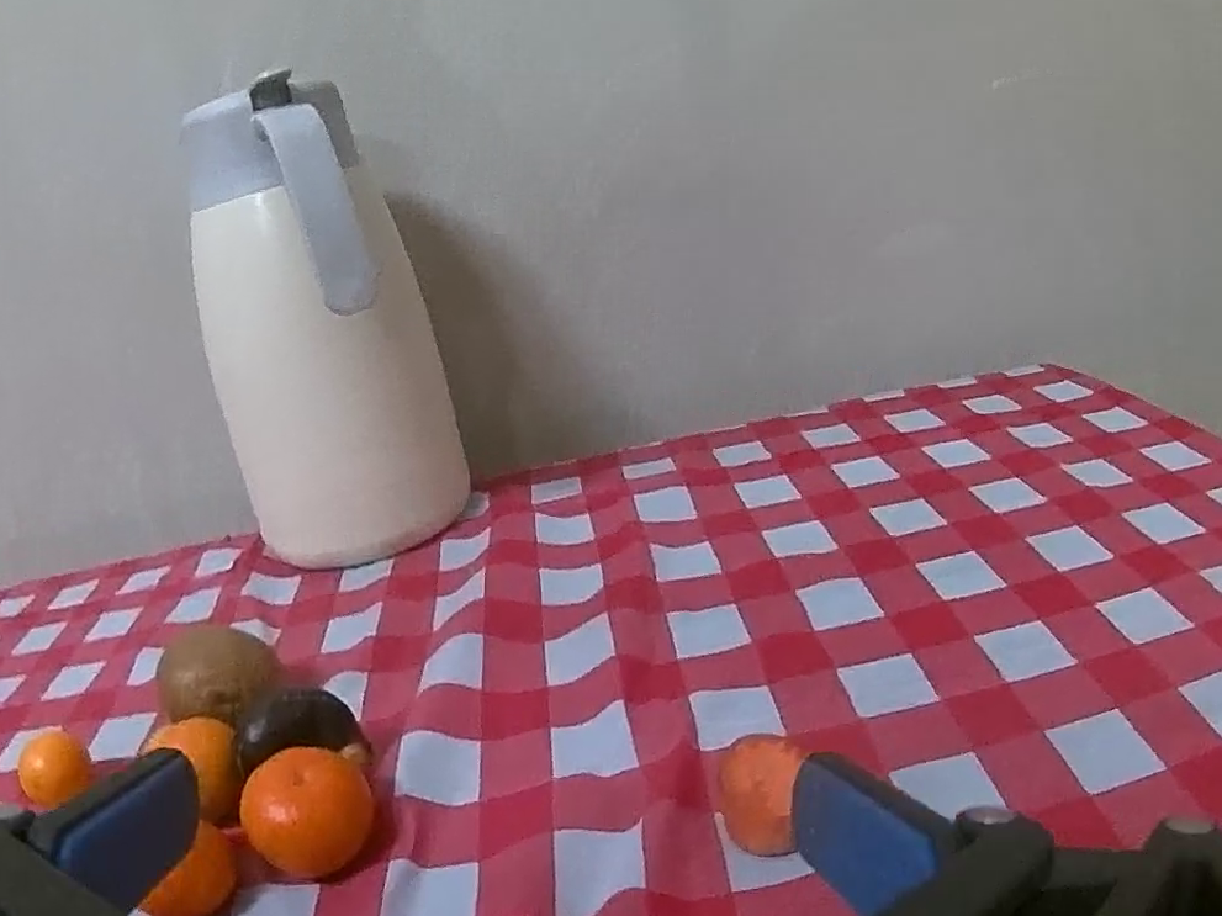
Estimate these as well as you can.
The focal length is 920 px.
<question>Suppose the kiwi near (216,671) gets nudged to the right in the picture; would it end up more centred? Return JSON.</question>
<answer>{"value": "yes"}</answer>
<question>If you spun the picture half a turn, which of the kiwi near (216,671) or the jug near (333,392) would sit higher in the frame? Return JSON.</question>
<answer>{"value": "the kiwi"}</answer>
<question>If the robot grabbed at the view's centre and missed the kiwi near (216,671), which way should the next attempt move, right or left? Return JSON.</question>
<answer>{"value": "left"}</answer>
